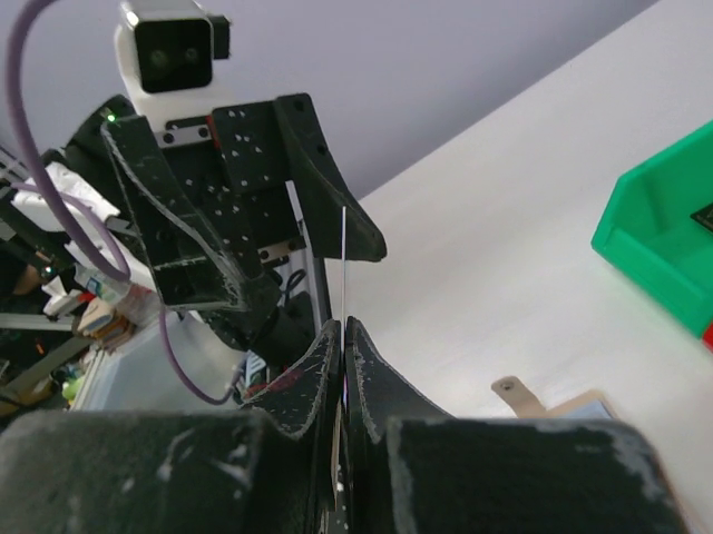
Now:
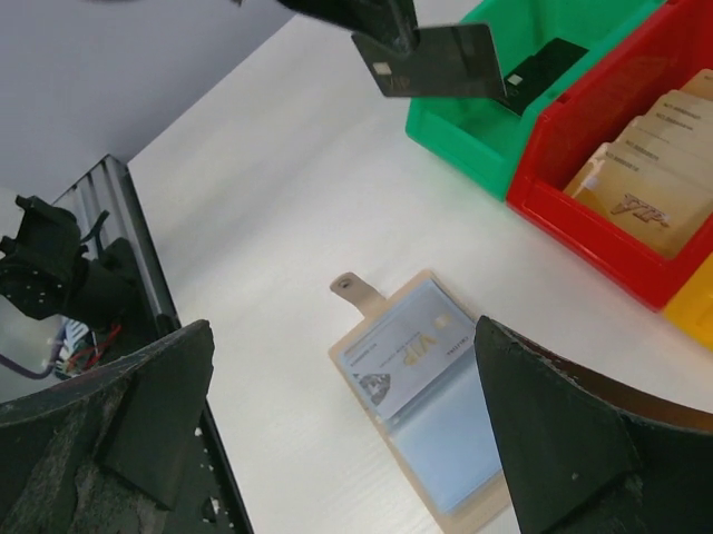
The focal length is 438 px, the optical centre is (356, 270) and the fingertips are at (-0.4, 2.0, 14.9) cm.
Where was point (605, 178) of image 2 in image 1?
out of view
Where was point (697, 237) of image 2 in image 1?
out of view
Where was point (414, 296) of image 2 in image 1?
[578, 415]
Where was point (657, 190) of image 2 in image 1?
out of view
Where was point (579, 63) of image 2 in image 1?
out of view
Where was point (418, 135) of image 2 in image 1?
[604, 249]
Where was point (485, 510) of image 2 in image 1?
out of view
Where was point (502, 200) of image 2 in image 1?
[699, 338]
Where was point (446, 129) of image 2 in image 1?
[637, 250]
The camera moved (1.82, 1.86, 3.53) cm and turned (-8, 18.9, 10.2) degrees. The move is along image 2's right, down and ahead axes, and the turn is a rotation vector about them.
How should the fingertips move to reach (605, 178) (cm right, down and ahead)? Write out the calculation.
Match in image 1: out of view, so can't triangulate
Estimated depth ≈ 29.3 cm
Right of the camera ≈ 16.9 cm
Down from the camera ≈ -6.2 cm
From the fingertips = (right, down, depth) - fingertips = (16.9, -6.2, 29.3) - (-0.4, 2.0, 14.9) = (17.3, -8.2, 14.4) cm
Between the fingers? no
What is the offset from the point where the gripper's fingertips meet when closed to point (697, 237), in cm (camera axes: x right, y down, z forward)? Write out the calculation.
Match in image 1: out of view, so can't triangulate
Estimated depth ≈ 21.6 cm
Right of the camera ≈ 17.1 cm
Down from the camera ≈ -1.7 cm
From the fingertips = (right, down, depth) - fingertips = (17.1, -1.7, 21.6) - (-0.4, 2.0, 14.9) = (17.5, -3.7, 6.7) cm
Between the fingers? no
